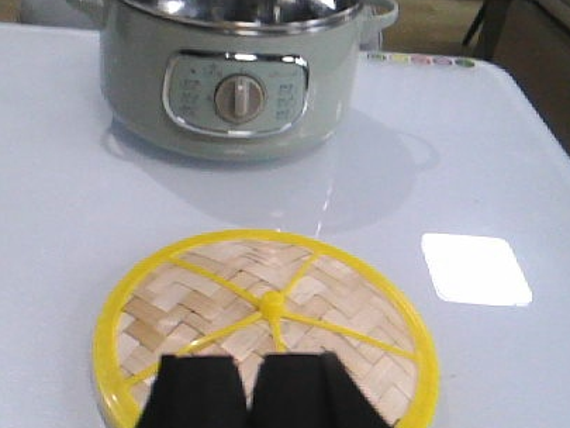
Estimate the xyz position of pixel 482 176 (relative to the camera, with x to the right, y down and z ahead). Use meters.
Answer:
(0.188, -0.036, 0.679)

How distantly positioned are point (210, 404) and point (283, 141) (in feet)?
1.70

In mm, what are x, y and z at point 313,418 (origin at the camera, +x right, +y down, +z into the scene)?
(4, 28, 96)

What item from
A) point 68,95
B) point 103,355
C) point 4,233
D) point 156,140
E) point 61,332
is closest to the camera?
point 103,355

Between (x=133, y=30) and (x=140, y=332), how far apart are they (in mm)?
261

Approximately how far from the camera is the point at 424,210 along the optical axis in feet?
2.04

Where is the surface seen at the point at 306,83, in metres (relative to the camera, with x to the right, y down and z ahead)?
(0.017, -0.108, 0.580)

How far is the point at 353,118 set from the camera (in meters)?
0.74

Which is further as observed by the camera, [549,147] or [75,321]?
[549,147]

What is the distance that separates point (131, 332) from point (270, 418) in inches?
13.83

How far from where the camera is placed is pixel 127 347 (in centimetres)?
42.2

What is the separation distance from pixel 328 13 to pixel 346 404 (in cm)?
54.4

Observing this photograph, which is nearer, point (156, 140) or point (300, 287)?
point (300, 287)

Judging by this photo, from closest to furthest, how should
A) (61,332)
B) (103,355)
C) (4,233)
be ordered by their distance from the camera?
(103,355)
(61,332)
(4,233)

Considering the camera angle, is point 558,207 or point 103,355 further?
point 558,207

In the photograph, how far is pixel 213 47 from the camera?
0.54m

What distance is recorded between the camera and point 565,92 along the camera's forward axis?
1448 millimetres

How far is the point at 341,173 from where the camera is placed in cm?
65.1

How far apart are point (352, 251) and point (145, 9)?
9.98 inches

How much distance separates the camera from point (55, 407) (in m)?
0.41

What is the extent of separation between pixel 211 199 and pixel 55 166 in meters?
0.14

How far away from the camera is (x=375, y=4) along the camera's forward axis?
2.186 feet

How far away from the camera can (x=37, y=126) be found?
647 millimetres
